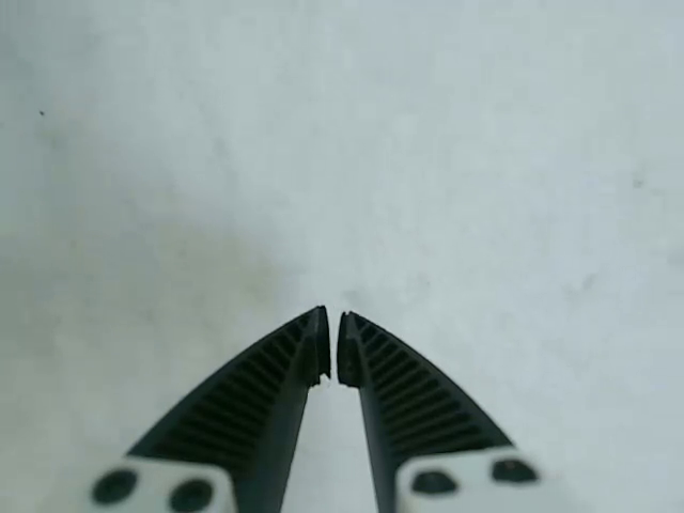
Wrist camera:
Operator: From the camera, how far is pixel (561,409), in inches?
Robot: Approx. 6.2 in.
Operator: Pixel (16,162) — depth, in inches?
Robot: Approx. 5.6 in.
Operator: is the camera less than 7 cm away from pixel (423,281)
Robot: No.
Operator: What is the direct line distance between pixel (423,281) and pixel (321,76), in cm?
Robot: Approx. 6.9 cm.
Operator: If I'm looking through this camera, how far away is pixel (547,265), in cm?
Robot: Approx. 15.1 cm.
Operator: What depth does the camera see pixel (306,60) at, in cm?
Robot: Approx. 14.0 cm.
